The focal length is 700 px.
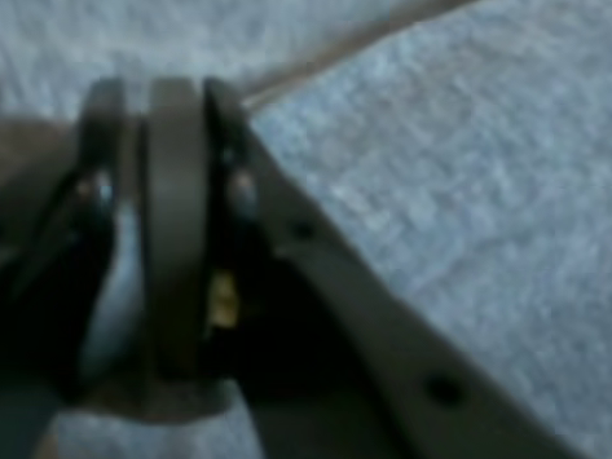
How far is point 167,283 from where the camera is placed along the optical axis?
0.099m

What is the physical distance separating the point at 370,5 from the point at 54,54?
0.246 ft

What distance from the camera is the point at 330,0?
0.165 m

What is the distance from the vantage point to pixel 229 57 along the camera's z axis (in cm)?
16.3

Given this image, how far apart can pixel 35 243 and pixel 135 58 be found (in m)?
0.086

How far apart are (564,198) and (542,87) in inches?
1.05

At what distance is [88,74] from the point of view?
15.7 cm

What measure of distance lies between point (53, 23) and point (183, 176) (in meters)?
0.079

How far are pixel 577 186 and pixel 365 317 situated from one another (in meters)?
0.109

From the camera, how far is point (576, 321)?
187mm

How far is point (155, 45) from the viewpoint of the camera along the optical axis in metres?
0.159

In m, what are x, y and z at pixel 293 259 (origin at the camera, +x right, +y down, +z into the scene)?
(-0.002, 0.003, 0.085)

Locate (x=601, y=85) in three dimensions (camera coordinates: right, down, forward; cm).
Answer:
(6.2, -3.2, 16.5)

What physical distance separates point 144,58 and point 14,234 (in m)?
0.086

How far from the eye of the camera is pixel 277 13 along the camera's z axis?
0.163m

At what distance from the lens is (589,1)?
0.169 metres

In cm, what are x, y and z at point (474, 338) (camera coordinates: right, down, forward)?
(3.8, 2.5, 18.4)

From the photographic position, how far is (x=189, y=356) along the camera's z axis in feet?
0.337
